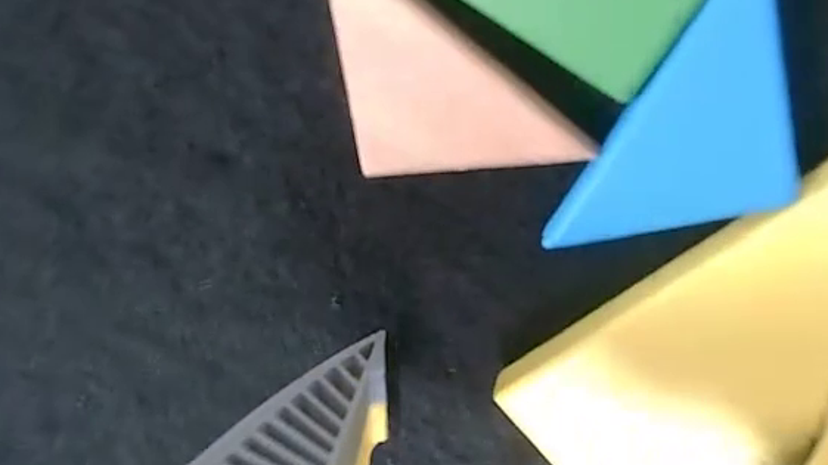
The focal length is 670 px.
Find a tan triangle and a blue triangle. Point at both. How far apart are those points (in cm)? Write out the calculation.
Tan triangle: pixel (415, 90), depth ≈ 10.3 cm
Blue triangle: pixel (695, 142), depth ≈ 9.5 cm
Offset across the image ≈ 4.1 cm
Depth offset = 10.3 − 9.5 = 0.8 cm
Distance = √(offset across the image² + depth offset²) = √(4.1² + 0.8²) = 4.2 cm
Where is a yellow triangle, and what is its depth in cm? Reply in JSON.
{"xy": [710, 378], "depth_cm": 11.0}
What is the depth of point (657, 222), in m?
0.101
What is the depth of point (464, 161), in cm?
10.5
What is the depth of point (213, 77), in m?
0.114
